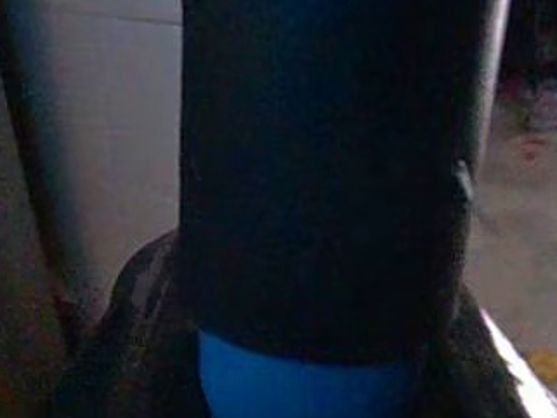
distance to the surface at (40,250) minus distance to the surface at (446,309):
95 cm
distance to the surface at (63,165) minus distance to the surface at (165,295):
100 cm
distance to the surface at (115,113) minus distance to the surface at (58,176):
-15 cm
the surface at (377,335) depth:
6 cm
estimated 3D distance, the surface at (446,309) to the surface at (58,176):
109 cm
